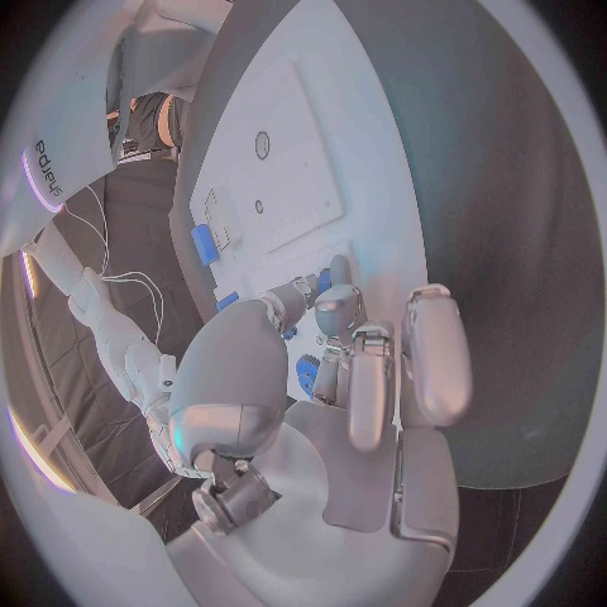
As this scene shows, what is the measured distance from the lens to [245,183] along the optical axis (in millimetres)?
170

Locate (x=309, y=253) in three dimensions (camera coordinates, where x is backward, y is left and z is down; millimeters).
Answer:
(-152, -2, -37)

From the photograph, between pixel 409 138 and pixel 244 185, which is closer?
pixel 409 138

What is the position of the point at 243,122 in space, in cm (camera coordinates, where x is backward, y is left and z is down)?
(-14.1, 7.0, -16.2)

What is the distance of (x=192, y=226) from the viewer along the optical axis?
35.9 cm

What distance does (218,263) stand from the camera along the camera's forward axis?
0.994 feet

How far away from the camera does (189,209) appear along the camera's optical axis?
34.2 cm

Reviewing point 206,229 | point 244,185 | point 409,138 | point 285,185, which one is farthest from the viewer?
point 206,229

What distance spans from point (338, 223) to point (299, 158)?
54mm

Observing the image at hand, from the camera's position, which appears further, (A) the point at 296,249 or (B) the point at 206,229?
(B) the point at 206,229

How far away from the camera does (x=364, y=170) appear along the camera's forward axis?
9.8 centimetres

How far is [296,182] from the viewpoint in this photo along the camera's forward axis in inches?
5.13

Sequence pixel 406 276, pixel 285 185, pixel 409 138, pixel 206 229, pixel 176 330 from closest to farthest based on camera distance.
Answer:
pixel 409 138 → pixel 406 276 → pixel 285 185 → pixel 206 229 → pixel 176 330

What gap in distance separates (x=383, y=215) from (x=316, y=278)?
6.8 centimetres

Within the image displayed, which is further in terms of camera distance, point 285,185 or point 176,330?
point 176,330

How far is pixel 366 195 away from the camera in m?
0.104

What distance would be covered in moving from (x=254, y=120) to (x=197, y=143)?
0.196 m

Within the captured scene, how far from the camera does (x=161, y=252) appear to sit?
3.251ft

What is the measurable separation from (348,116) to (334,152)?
0.023 metres

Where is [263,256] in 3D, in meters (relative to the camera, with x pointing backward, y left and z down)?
(-0.199, 0.052, -0.047)

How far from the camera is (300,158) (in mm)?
119

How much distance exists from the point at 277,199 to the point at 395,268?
0.115m

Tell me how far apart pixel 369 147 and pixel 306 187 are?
0.056 meters
